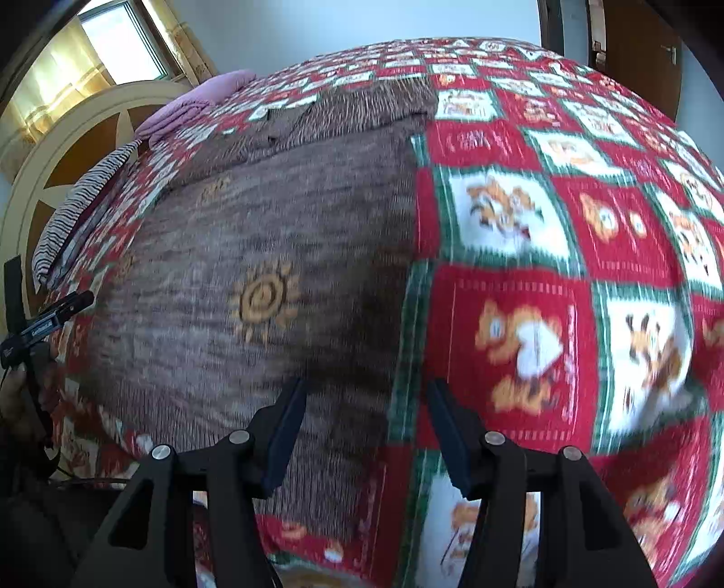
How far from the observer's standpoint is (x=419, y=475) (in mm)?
113

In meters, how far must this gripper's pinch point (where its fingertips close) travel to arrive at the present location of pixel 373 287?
0.052

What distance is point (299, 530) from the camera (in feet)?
0.372

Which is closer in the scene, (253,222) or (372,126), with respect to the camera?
(253,222)

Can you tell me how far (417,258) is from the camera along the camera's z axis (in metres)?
0.148

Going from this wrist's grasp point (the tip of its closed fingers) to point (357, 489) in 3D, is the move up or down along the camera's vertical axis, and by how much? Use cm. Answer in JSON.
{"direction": "down", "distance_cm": 4.9}

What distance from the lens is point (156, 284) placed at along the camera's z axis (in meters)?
0.214

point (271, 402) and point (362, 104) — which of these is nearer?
point (271, 402)

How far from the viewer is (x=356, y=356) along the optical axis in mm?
135

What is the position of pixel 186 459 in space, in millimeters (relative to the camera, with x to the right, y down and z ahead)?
(-54, 45, 63)

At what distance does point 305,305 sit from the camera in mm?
153

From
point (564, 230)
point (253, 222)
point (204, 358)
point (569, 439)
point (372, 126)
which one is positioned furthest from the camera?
point (372, 126)

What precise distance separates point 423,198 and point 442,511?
0.592 feet

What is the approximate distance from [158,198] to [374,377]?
473mm

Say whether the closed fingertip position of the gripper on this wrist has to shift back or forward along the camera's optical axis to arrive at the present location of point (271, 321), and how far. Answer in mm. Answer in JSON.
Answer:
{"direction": "forward", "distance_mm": 27}

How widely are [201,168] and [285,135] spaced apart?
167mm

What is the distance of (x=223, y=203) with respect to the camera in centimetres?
25.0

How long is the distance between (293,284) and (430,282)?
0.079 metres

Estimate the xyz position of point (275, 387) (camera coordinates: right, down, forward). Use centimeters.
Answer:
(-4.7, 4.0, 13.8)

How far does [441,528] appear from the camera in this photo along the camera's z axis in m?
0.100

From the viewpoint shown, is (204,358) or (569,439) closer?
(569,439)

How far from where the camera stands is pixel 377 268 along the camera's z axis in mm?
149

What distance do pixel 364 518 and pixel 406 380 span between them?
0.242 feet

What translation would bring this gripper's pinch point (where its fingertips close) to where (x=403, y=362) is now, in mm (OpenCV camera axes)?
(18, -12, 2)

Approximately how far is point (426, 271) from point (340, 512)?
13.3cm

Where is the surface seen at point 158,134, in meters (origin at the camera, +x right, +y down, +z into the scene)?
(-0.979, -0.843, 0.836)

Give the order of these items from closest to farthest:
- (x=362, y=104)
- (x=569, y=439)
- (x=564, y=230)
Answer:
(x=569, y=439)
(x=564, y=230)
(x=362, y=104)
